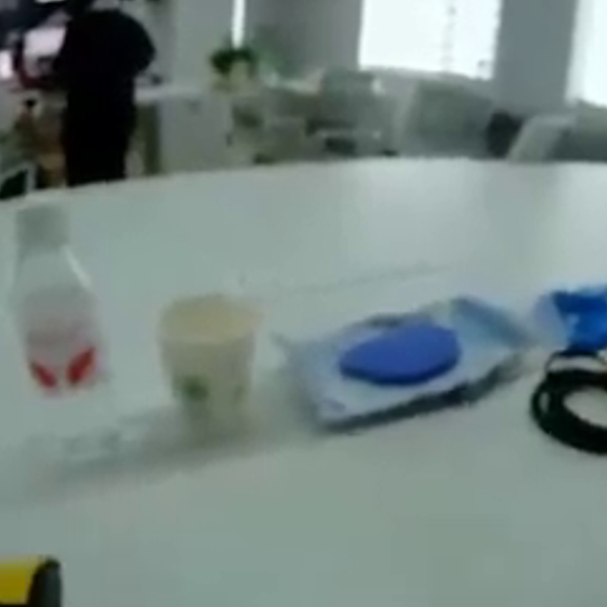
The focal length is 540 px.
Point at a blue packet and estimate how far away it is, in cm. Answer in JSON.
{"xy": [585, 316], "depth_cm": 53.9}
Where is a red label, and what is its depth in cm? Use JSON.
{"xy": [76, 363], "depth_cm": 28.4}
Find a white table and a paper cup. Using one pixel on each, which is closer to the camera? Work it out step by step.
White table: pixel (376, 215), depth ≈ 83.8 cm
Paper cup: pixel (210, 356), depth ≈ 32.4 cm
Compare the depths: 32.4 < 83.8
Answer: paper cup
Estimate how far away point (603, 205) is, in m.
1.09
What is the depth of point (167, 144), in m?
2.75
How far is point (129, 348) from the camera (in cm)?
44.5
